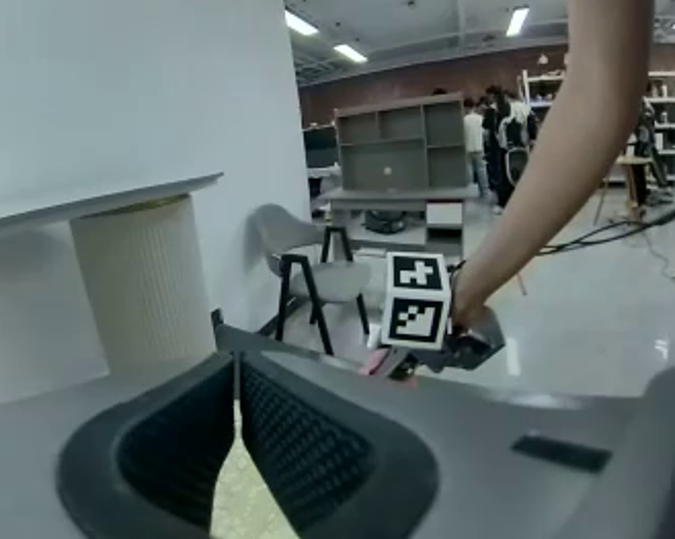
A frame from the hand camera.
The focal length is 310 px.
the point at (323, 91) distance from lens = 547.0 cm
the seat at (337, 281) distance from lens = 152.5 cm
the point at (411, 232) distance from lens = 363.6 cm
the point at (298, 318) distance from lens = 207.6 cm
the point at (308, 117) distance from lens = 562.8 cm
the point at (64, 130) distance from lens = 60.6 cm
